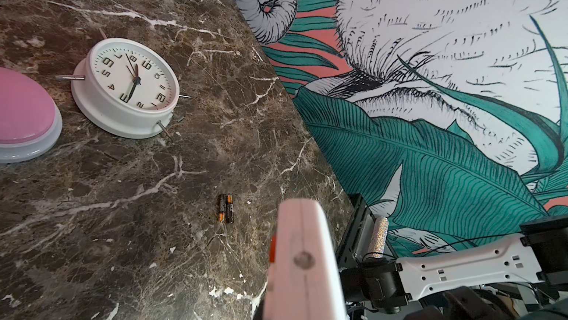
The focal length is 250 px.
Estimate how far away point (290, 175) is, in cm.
55.9
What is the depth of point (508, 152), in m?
0.576
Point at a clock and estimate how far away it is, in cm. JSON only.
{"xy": [128, 84], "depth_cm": 30.8}
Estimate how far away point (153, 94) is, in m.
0.328
